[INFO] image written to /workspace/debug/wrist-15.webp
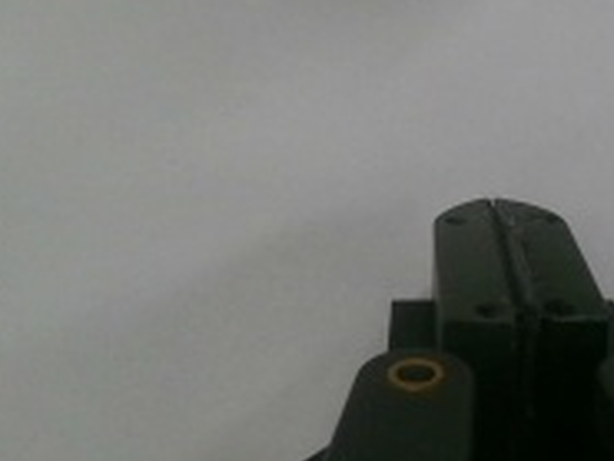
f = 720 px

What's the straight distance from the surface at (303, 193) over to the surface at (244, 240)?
12 millimetres
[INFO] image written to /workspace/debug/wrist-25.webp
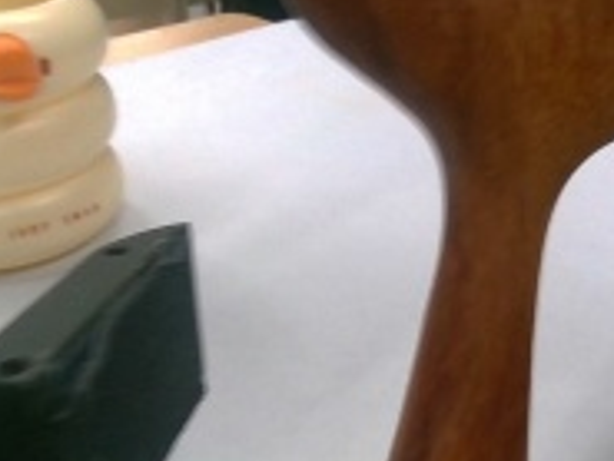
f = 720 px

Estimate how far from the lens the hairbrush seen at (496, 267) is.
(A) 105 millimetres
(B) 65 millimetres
A
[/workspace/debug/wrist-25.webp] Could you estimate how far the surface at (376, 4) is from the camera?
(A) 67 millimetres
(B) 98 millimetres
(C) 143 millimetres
B
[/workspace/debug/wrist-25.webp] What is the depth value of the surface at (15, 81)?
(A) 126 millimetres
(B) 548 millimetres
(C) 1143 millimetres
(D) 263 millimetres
D
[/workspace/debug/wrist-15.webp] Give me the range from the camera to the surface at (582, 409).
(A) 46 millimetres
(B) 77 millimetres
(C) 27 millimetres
B
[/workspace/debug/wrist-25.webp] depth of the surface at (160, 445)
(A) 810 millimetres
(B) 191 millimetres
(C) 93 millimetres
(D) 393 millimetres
C
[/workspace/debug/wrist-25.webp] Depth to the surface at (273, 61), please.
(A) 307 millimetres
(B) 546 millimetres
B
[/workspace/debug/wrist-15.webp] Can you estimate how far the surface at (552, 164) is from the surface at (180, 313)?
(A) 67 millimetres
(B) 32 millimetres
A
